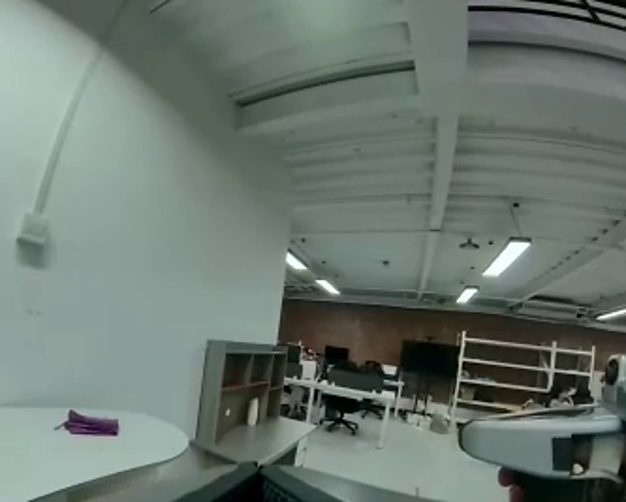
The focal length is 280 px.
### Estimate the camera's range to the spot at 313,166.
a. 2783 mm
b. 4897 mm
a. 2783 mm

### How far back from the lens is the spot at 141,260?
a. 1121 mm
b. 4473 mm
c. 2239 mm
d. 8936 mm
a. 1121 mm

### Quick one: depth of the spot at 391,457?
a. 3287 mm
b. 2163 mm
a. 3287 mm

### Looking at this photo, what's the depth of the spot at 104,429?
a. 73 mm
b. 144 mm
c. 552 mm
d. 282 mm
c. 552 mm

### Using depth, how far is the spot at 104,429 from the spot at 158,407?
a. 635 mm
b. 357 mm
a. 635 mm

### Report the depth value at the spot at 153,363.
a. 1756 mm
b. 708 mm
c. 1115 mm
d. 450 mm
c. 1115 mm

### How far off is the spot at 158,407 from whoever took this picture?
a. 512 mm
b. 752 mm
c. 1106 mm
c. 1106 mm

